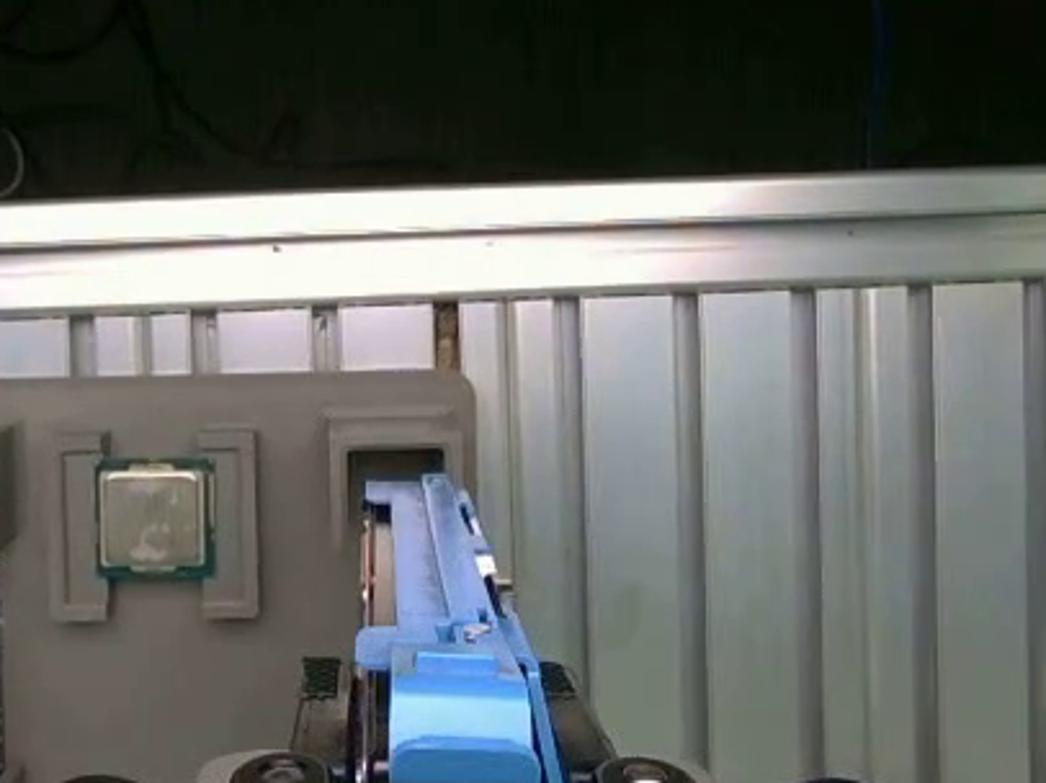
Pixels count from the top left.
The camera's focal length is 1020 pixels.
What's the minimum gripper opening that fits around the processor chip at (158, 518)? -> To grasp the processor chip at (158, 518), the gripper must open about 35 mm.
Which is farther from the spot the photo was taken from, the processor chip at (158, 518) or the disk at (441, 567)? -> Checking the processor chip at (158, 518) against the disk at (441, 567), the farther from the camera turns out to be the processor chip.
